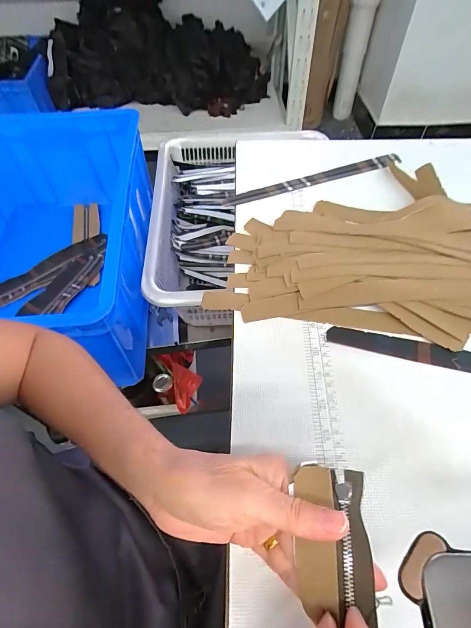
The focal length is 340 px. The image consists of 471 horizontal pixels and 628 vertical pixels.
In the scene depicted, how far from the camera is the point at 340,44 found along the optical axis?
1950 millimetres

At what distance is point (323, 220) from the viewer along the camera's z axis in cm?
39.6

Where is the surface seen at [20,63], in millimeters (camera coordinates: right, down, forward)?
(-1064, -1239, 1737)

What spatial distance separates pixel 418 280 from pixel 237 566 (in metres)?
0.292

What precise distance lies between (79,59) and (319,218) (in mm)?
1777

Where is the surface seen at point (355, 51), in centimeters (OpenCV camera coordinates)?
(68.8, -149.7, 199.4)

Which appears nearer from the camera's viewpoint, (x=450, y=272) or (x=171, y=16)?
(x=450, y=272)

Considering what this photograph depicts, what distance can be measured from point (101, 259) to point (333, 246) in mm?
510

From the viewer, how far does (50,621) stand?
0.526ft

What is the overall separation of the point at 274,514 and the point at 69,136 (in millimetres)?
798

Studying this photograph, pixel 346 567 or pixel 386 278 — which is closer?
pixel 346 567

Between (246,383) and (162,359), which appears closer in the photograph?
(246,383)

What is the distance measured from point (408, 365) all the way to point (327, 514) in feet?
0.556

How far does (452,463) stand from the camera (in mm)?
251

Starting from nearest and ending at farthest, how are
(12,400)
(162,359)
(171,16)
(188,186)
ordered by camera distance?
(12,400), (188,186), (162,359), (171,16)

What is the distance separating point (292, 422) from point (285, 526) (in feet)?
0.333

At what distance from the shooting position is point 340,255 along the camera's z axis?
13.74 inches

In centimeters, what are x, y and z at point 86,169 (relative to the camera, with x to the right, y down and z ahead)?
(-33.4, -32.4, 77.5)

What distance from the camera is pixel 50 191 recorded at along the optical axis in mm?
807

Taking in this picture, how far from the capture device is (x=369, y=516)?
0.763ft

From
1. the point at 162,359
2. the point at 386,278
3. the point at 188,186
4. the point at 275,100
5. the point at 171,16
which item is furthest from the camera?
the point at 171,16

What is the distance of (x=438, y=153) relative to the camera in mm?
510

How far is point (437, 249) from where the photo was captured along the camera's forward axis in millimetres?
356
